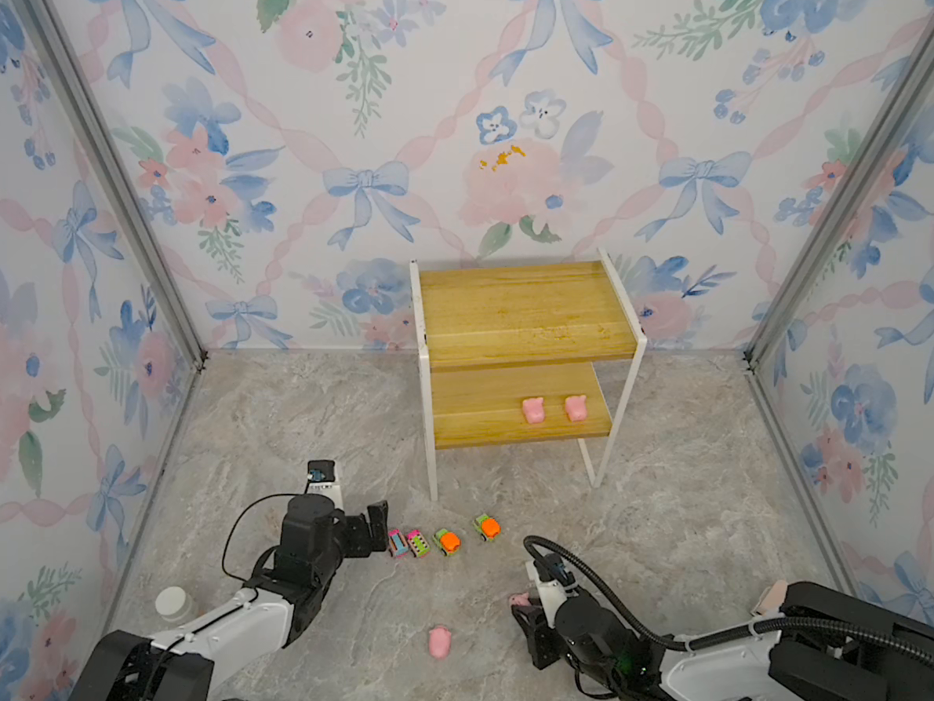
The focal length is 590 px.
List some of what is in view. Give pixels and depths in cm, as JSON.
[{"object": "pink green toy car", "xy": [419, 546], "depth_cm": 92.4}, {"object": "green orange toy truck", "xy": [488, 527], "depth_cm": 94.6}, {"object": "green orange mixer toy truck", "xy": [446, 540], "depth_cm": 93.1}, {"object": "wooden two-tier shelf white frame", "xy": [509, 350], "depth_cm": 77.3}]
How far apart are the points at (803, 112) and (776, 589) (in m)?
0.72
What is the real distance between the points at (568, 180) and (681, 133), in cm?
18.0
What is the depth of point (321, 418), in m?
1.12
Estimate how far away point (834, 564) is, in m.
0.96
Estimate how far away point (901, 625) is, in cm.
47.4
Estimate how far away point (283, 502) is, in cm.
71.1
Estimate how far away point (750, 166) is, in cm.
94.7
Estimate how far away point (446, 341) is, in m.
0.78
